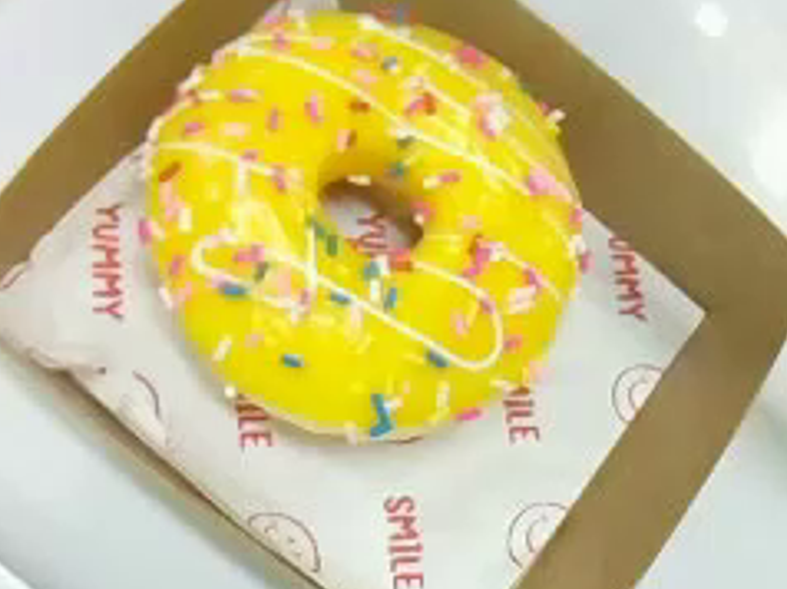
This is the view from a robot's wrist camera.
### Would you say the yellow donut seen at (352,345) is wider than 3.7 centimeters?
yes

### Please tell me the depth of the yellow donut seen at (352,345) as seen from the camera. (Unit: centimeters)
22.5 centimeters

